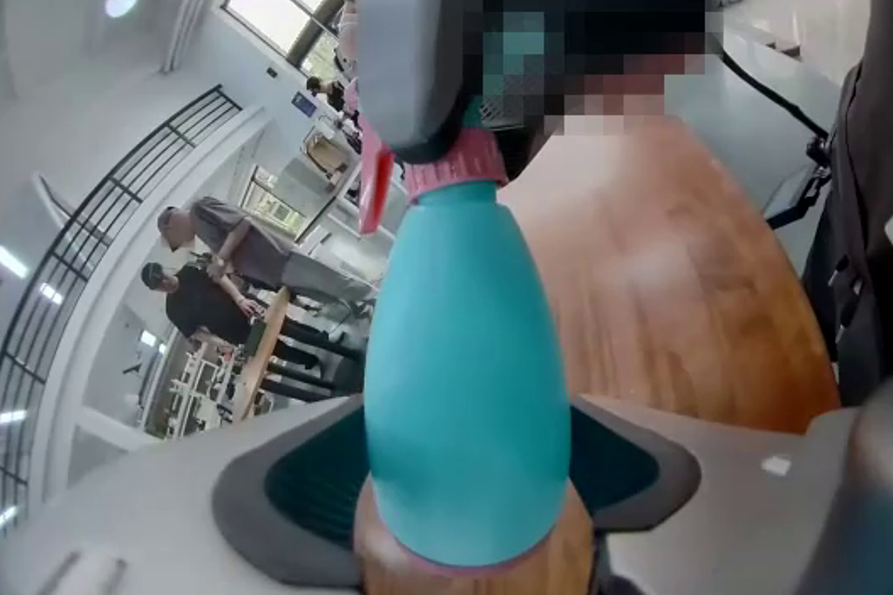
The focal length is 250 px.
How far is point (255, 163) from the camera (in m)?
4.304
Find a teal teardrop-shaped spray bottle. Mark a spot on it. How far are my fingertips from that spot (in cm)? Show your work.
Where the fingertips would meet: pixel (484, 389), depth ≈ 11.0 cm
Teal teardrop-shaped spray bottle: pixel (465, 399), depth ≈ 7.2 cm
Forward = object depth - fingertip depth = 7.2 - 11.0 = -3.8 cm
Right of the fingertips ≈ -0.8 cm
Down from the fingertips ≈ -1.5 cm
Distance = sqrt(forward^2 + right^2 + down^2) = sqrt((-3.8)^2 + (-0.8)^2 + (-1.5)^2) = 4.2 cm
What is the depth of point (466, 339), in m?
0.074
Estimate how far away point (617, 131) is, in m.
0.344
